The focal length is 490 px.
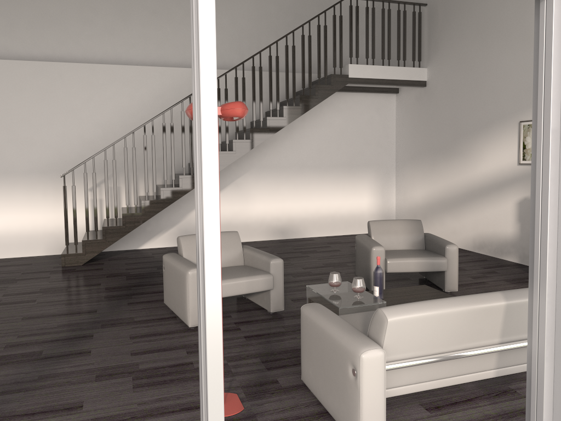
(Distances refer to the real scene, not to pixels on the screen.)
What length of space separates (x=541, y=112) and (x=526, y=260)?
16.4ft

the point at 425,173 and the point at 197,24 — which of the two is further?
the point at 425,173

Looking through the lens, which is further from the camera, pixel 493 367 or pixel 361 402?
pixel 493 367

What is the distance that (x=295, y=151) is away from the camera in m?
8.82

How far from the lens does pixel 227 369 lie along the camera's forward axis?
11.2 ft

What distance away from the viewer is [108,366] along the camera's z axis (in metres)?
3.48

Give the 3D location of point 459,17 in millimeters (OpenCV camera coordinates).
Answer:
(2800, -2729, 7600)

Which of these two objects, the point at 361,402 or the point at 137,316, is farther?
the point at 137,316

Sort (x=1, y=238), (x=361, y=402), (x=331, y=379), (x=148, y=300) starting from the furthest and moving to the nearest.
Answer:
(x=1, y=238) > (x=148, y=300) > (x=331, y=379) > (x=361, y=402)

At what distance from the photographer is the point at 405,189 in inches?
362

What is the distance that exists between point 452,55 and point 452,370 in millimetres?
6276

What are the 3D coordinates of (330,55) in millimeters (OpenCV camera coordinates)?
(1022, -2802, 10003)

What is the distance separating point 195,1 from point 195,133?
1.41 ft

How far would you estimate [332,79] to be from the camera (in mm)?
7895

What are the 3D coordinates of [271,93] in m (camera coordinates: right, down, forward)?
(-0.14, -1.54, 7.59)

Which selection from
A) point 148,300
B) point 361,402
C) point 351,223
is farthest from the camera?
point 351,223

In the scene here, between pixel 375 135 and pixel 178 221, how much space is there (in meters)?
4.03

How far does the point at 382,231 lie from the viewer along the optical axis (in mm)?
5736

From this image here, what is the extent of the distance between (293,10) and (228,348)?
7.67 m

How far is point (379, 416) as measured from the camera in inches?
94.4

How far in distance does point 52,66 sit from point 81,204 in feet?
7.15

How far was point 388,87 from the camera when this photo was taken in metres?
9.22

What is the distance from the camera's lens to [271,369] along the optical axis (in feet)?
11.2
